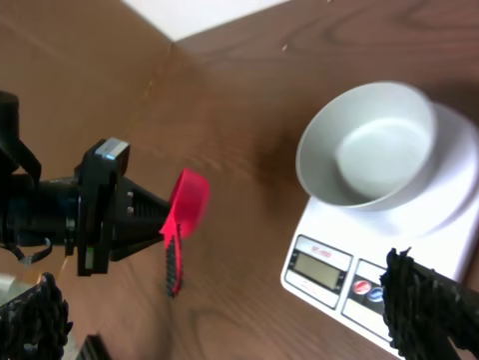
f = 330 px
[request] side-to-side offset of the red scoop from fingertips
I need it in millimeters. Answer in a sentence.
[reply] I'd say 20 mm left.
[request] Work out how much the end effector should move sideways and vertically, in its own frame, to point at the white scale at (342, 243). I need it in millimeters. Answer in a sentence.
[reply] Go 126 mm right and 118 mm down.
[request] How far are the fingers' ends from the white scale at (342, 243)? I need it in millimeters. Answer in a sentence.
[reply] I estimate 258 mm.
